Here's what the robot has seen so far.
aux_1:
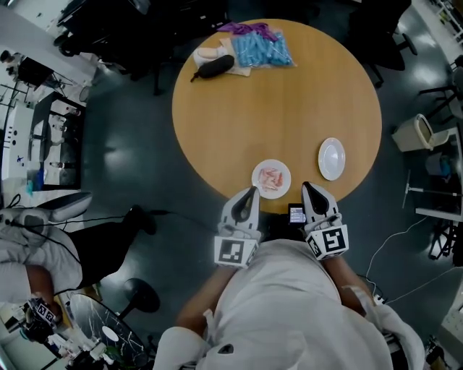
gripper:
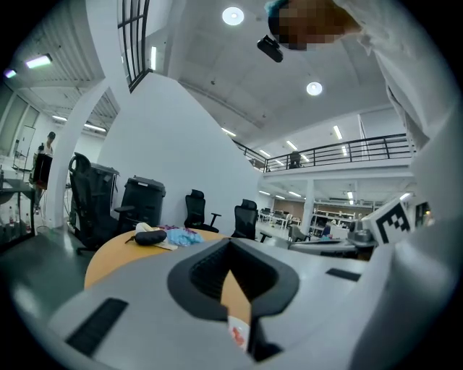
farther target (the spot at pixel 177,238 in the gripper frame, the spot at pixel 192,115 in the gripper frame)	spot at pixel 192,115 in the gripper frame
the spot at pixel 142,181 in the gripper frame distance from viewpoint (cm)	119
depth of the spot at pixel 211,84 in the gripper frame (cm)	361
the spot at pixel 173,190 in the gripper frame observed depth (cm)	201
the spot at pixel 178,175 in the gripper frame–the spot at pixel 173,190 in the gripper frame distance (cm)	31
